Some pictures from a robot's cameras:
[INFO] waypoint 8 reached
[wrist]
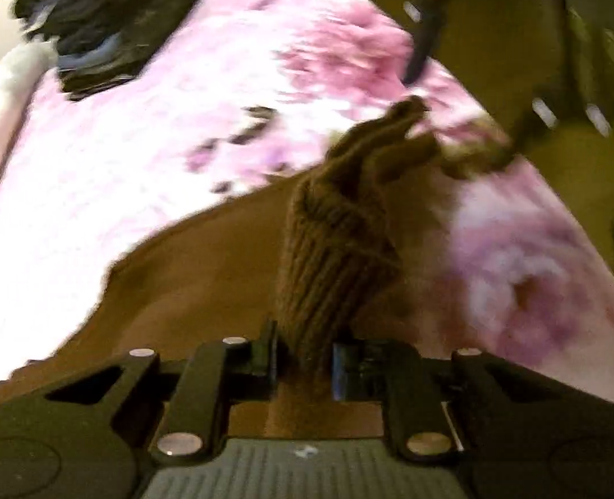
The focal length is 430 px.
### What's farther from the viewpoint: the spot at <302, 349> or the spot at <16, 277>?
spot at <16, 277>

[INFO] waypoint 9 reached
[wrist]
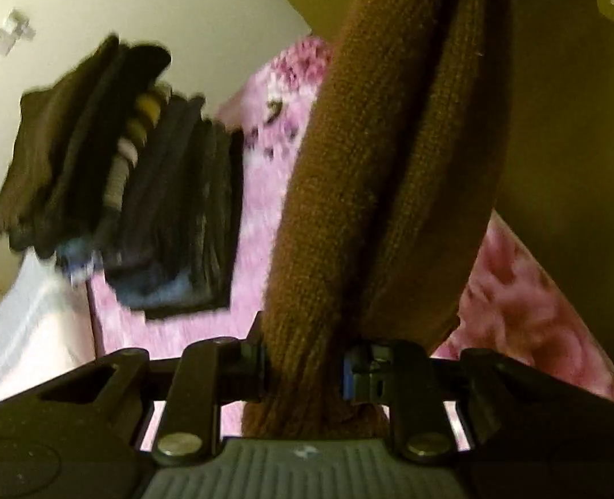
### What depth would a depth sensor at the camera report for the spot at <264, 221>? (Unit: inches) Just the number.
26.4

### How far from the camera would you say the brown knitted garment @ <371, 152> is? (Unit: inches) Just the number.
3.7

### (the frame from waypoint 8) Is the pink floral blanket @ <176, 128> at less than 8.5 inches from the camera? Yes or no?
No.

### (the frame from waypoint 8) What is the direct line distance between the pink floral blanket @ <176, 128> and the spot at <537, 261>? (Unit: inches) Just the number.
17.1

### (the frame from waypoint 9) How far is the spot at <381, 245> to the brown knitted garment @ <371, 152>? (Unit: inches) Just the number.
0.9

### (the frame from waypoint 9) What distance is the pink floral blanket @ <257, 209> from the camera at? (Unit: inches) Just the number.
27.4

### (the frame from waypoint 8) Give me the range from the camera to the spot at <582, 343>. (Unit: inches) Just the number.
7.8

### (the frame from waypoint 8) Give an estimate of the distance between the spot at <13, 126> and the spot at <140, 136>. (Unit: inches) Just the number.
20.6

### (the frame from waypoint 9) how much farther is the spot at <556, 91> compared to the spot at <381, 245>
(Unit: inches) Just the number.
36.3

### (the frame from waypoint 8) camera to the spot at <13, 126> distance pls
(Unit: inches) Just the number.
30.6

